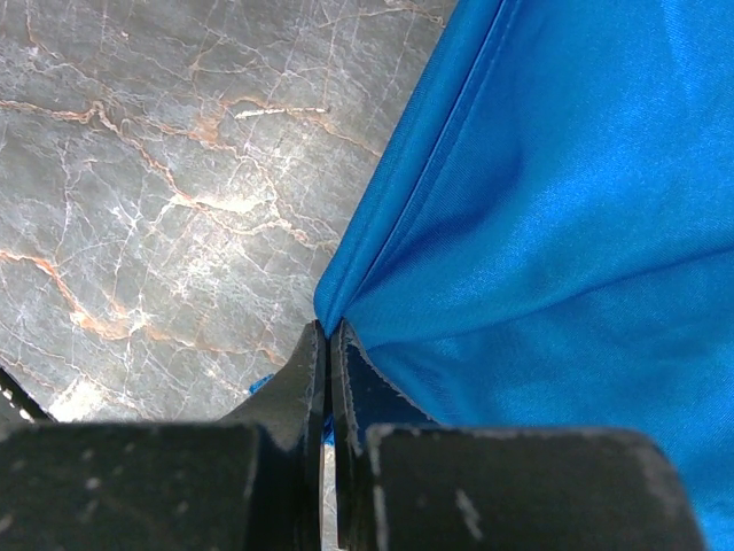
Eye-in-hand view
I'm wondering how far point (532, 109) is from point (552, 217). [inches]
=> My estimate is 1.4 inches.
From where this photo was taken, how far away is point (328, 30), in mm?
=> It's about 172 millimetres away.
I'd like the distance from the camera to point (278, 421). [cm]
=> I'd say 7.6 centimetres.
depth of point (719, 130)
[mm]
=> Approximately 157 millimetres.
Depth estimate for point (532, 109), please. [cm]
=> Roughly 15.9 centimetres.
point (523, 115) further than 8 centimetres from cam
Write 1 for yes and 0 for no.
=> 1
